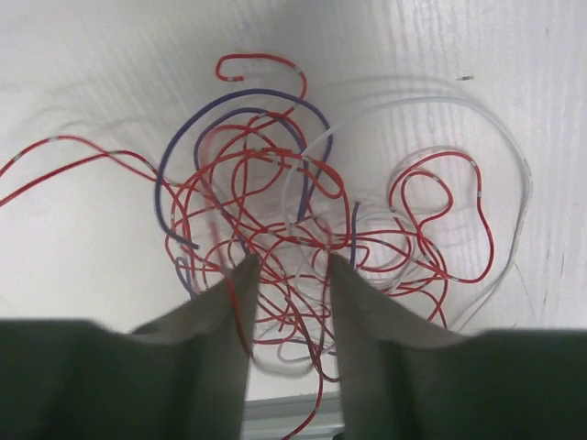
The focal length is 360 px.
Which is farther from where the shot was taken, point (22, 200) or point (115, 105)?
point (22, 200)

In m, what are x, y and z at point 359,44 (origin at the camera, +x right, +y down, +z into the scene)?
(0.023, -0.065, 0.132)

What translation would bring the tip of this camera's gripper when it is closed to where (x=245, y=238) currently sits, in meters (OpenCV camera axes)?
(-0.025, -0.008, 0.031)

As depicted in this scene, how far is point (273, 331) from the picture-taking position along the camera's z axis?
0.217 m

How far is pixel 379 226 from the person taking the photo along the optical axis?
17.0 cm

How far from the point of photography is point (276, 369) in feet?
0.783

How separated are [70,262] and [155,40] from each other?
0.136m

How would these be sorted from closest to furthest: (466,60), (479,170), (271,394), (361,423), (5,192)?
(361,423), (466,60), (479,170), (5,192), (271,394)

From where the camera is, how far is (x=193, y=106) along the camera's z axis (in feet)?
0.490

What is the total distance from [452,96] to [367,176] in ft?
0.149

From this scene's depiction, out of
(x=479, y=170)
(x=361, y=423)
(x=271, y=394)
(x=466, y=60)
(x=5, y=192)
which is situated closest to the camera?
(x=361, y=423)

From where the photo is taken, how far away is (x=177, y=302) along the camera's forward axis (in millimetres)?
211

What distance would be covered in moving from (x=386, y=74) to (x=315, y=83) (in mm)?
27

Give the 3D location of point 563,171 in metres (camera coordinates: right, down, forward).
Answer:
(0.112, -0.020, 0.149)

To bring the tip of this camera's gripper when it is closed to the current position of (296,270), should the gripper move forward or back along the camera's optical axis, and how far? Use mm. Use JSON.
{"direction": "forward", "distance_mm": 38}

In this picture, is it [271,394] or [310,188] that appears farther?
[271,394]

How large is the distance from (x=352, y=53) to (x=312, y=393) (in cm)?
21.9

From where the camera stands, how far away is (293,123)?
0.148 meters

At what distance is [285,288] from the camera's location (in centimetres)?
19.5

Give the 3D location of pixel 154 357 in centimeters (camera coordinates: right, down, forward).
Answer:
(-1.8, 1.7, 4.4)

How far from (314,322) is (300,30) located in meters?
0.150

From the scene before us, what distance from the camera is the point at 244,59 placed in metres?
0.138

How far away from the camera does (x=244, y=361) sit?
0.356 ft

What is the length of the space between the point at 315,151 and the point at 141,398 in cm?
12.3

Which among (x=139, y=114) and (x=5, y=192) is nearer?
(x=139, y=114)

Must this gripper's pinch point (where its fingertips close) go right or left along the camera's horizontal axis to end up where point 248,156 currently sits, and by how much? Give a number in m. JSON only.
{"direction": "left", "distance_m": 0.020}

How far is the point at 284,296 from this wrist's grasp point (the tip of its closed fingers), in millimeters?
55
